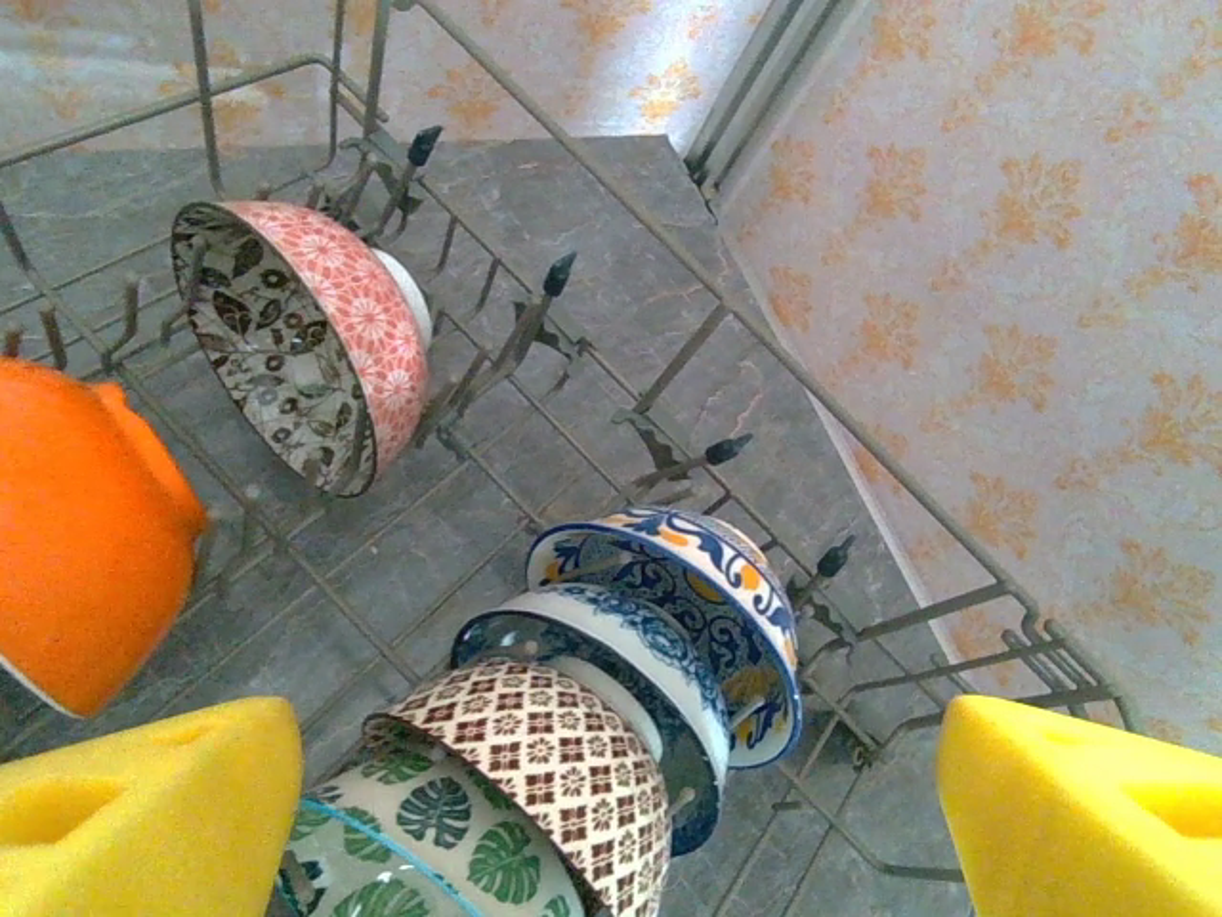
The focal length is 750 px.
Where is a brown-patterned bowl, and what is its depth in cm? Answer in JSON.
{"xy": [531, 730], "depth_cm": 21.0}
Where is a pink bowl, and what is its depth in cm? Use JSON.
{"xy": [302, 323], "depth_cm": 32.1}
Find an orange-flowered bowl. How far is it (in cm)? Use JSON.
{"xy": [100, 511], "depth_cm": 19.6}
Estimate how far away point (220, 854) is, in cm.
7.6
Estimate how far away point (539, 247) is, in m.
0.47
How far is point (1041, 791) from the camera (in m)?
0.07
